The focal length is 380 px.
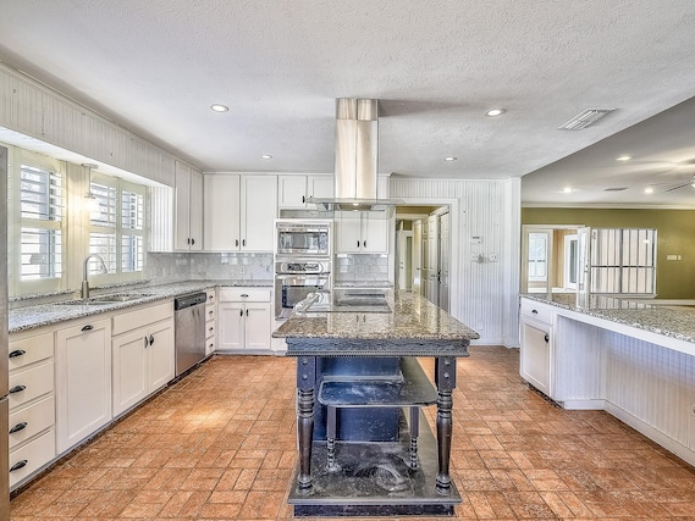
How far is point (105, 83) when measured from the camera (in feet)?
7.88

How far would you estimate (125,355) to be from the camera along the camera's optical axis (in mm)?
2849

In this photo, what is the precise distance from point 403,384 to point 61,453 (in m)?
2.04

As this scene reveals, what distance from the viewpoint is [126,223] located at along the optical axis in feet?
12.4

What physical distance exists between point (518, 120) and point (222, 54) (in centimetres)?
216

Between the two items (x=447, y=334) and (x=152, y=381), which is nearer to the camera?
(x=447, y=334)

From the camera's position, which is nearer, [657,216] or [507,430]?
[507,430]

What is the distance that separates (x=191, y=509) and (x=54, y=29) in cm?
240

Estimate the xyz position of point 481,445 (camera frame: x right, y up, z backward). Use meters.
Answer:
(0.88, -1.22, -2.42)

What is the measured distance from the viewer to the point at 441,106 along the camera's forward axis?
8.67ft

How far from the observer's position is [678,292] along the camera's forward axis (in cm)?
845

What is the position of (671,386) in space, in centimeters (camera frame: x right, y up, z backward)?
(204, -79, -228)

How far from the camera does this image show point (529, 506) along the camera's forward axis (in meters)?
1.83

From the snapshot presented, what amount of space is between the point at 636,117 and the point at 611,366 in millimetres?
1922

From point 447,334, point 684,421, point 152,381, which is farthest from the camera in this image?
point 152,381

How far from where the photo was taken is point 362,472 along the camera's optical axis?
78.4 inches

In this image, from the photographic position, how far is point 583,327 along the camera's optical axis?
9.63 feet

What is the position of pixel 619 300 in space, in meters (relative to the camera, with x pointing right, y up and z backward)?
(2.22, -0.33, -2.96)

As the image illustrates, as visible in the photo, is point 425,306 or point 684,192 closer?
point 425,306

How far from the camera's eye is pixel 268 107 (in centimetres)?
273

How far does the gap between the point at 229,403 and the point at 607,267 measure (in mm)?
8749

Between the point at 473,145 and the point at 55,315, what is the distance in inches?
138

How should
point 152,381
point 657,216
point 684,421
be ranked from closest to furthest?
point 684,421
point 152,381
point 657,216
